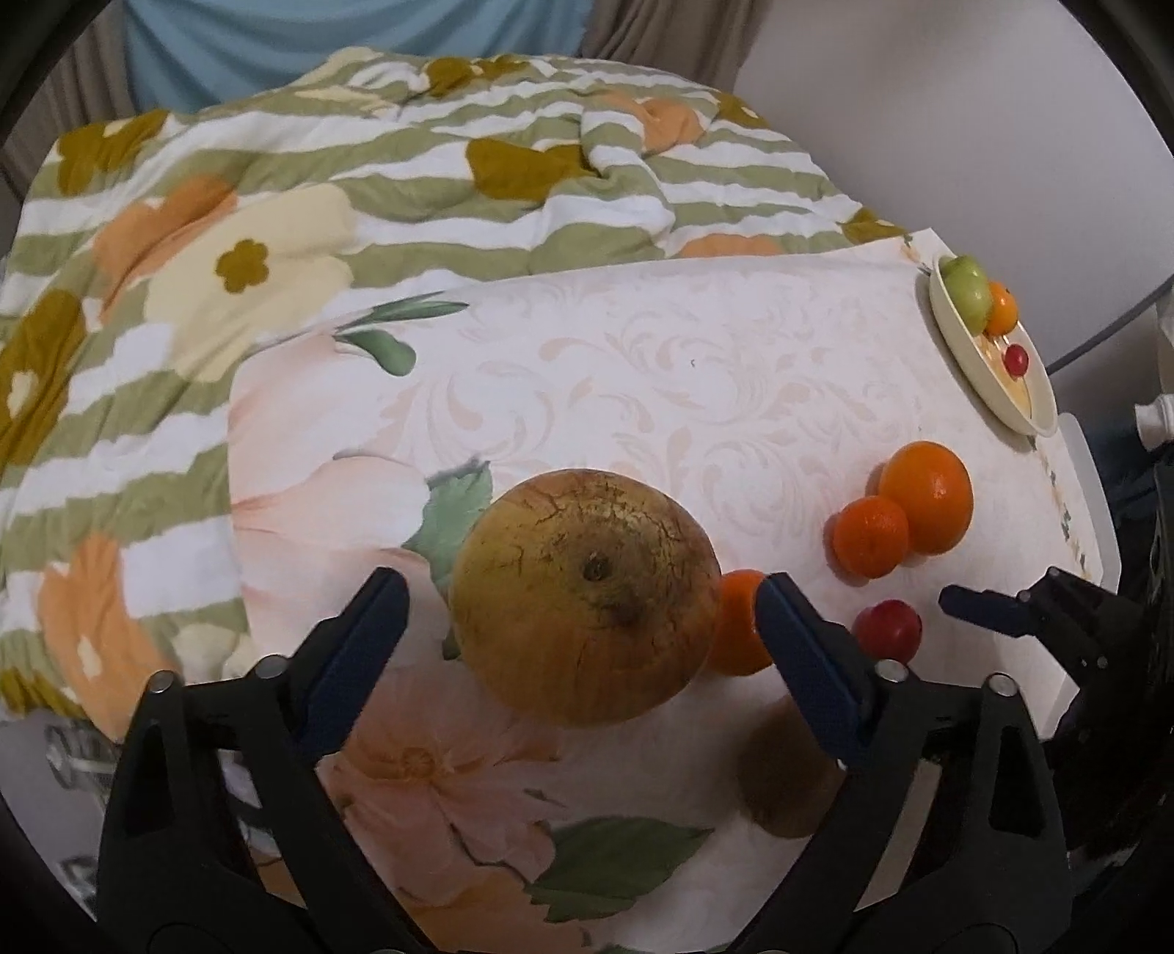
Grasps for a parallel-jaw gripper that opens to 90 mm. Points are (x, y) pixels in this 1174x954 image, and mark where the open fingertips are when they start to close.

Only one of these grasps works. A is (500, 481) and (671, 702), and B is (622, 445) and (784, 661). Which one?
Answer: A

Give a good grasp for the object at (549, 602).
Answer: [[500, 466], [656, 729]]

